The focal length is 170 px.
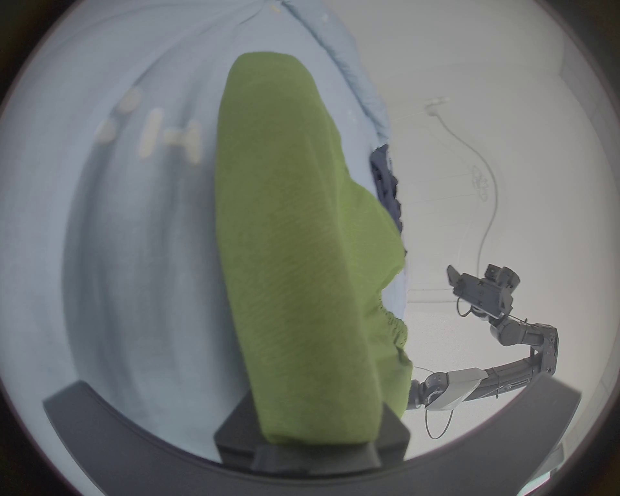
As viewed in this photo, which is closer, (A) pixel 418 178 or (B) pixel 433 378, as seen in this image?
(B) pixel 433 378

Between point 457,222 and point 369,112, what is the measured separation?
0.76m

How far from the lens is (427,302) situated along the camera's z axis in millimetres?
842

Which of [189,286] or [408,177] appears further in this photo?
[408,177]

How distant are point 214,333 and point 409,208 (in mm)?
1122

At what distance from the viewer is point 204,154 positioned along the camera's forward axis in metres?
0.07

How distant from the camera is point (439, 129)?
0.79 metres

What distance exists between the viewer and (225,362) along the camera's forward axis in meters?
0.07

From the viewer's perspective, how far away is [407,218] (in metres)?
0.93

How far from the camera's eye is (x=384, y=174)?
0.39 metres

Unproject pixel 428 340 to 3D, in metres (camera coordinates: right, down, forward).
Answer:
(0.720, 0.561, 0.807)

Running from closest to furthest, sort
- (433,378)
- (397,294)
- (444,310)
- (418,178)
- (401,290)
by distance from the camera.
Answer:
(433,378), (397,294), (401,290), (444,310), (418,178)

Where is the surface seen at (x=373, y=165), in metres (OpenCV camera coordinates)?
(0.169, -0.220, 0.399)

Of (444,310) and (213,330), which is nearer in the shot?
(213,330)

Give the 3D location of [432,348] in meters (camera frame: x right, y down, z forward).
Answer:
(0.748, 0.611, 0.785)

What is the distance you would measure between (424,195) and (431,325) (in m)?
0.78

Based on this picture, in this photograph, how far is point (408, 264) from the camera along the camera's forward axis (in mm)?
919

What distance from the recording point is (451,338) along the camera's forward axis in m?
0.73

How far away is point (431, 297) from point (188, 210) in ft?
3.70

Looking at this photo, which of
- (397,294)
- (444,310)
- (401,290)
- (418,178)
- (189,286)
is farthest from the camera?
(418,178)

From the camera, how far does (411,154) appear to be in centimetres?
91.2

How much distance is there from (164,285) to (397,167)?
4.093 feet

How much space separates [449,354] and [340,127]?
1.25 meters
